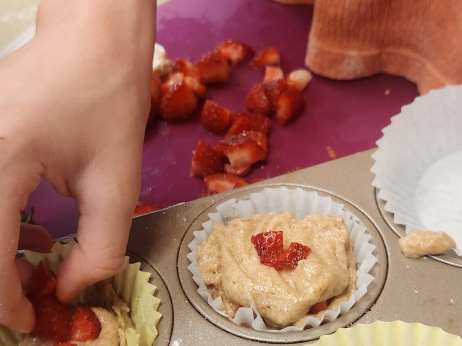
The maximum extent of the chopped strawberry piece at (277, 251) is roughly 0.7 inches.
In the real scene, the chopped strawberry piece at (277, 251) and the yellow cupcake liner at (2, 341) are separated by 3.5 inches, point to point.
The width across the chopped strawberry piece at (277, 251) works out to 0.5 inches.
